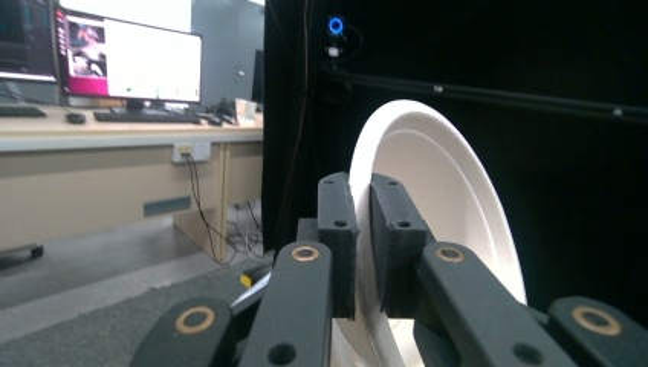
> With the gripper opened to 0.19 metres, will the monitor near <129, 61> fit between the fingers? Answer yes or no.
No.
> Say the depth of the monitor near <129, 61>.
1550 millimetres.
